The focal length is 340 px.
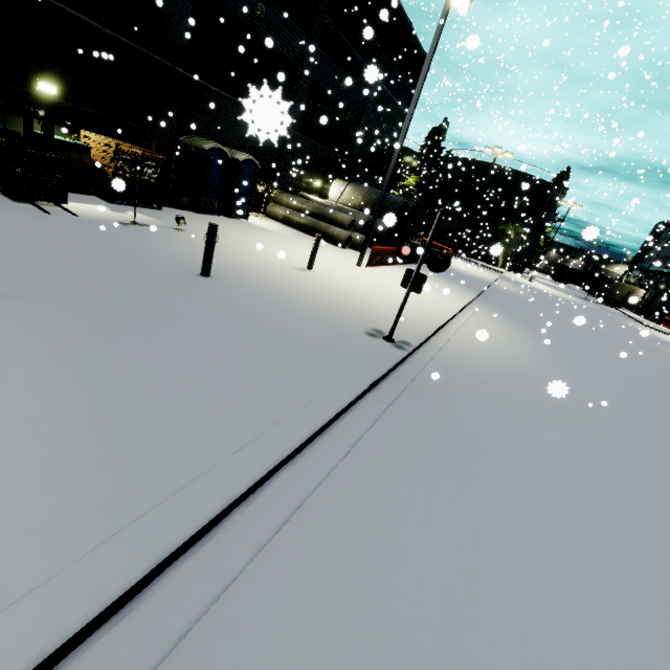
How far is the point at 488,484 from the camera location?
14.7 feet

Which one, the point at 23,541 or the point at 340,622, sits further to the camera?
the point at 340,622

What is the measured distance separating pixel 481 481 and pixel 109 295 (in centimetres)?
619

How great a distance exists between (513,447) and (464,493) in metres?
1.92

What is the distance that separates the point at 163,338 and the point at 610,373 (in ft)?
48.6

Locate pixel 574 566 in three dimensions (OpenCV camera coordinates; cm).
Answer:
(261, 253, 365)

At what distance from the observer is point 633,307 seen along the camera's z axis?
56.5 metres

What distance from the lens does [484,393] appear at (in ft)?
23.5

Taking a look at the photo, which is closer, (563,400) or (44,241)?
(44,241)

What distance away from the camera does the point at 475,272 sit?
29.4m

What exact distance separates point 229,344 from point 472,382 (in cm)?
531

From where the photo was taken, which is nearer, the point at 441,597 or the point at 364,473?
the point at 441,597

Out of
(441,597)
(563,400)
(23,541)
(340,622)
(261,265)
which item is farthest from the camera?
(261,265)

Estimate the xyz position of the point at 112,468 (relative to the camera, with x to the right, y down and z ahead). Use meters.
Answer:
(-1.82, 1.09, 2.75)

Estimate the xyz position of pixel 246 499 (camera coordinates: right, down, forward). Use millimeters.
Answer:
(-813, 1516, 3080)

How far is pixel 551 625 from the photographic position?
2.98m

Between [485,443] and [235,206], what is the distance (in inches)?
607

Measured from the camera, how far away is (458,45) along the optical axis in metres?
10.7

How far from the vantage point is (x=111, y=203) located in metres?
11.6

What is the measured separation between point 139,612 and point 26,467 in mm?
1402

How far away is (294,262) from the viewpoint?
37.8ft

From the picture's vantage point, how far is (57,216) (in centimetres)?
862

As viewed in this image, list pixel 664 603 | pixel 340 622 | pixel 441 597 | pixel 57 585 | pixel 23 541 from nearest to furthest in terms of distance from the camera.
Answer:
1. pixel 57 585
2. pixel 23 541
3. pixel 340 622
4. pixel 441 597
5. pixel 664 603
